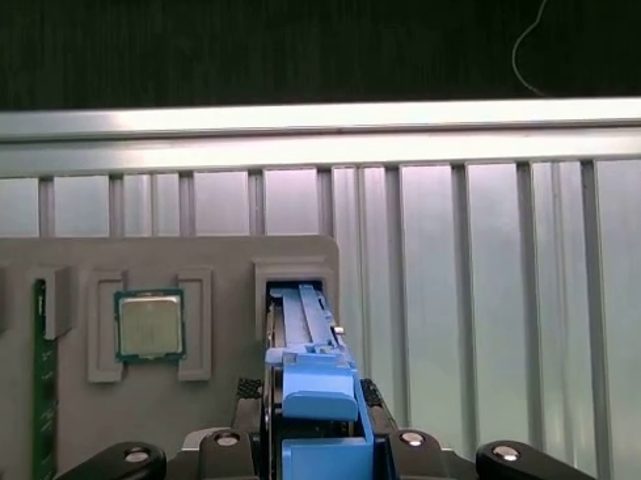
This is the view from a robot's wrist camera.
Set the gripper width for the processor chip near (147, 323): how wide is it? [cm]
Close to 3.6 centimeters.
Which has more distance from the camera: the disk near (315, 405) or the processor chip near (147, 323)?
It's the processor chip.
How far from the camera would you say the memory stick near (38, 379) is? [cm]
26.0 centimeters.
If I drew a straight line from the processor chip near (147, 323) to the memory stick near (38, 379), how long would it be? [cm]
Straight line: 6.0 centimeters.
